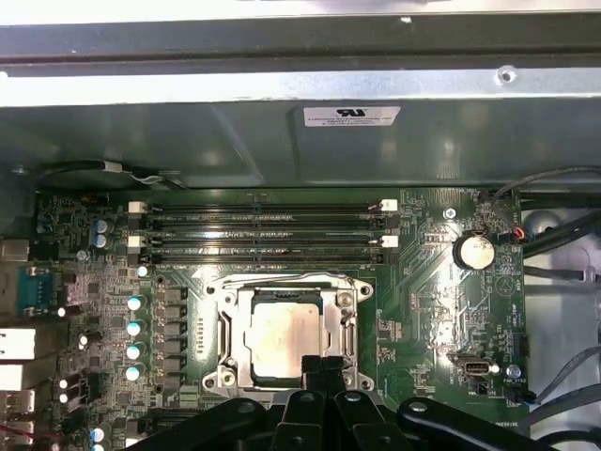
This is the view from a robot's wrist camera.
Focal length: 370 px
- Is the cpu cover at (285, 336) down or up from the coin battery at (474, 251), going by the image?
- Down.
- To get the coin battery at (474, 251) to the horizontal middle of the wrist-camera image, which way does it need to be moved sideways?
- Left.
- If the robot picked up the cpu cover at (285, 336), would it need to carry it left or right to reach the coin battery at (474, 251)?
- Right.
